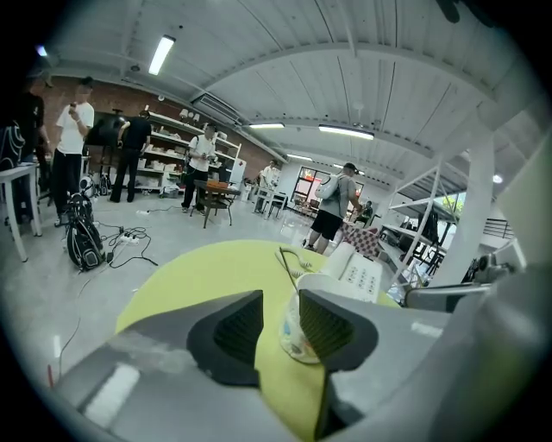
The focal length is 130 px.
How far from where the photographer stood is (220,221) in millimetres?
2212

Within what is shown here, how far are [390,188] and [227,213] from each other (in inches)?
206.65

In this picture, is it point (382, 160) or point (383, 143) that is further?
point (382, 160)

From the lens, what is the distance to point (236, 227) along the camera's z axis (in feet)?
7.209

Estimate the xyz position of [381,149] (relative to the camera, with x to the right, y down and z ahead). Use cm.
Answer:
(248.9, -179.0, 240.8)

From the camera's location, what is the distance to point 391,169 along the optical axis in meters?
2.993

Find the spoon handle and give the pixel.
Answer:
(288, 267)

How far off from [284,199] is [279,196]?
205 mm

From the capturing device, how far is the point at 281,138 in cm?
408.4

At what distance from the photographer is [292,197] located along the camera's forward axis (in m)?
4.726

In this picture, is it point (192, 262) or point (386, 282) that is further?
point (386, 282)

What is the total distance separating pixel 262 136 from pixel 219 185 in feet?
11.671

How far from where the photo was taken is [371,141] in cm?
230.2

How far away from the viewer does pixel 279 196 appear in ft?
12.140

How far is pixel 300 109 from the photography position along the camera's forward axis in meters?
2.255

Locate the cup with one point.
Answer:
[297,332]

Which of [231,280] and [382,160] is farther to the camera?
[382,160]

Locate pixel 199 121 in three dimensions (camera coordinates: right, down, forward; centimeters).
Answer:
(-218.7, -283.7, 271.7)

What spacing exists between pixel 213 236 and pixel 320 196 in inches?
61.42
